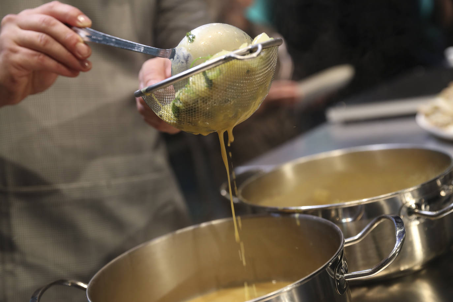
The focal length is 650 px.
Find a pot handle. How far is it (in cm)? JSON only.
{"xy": [390, 256], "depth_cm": 69.7}
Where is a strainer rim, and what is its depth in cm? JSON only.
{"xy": [207, 66], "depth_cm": 70.2}
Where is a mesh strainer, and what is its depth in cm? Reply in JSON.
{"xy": [216, 90], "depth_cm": 74.6}
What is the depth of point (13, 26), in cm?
85.2
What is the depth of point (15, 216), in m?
1.07
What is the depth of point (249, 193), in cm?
99.2
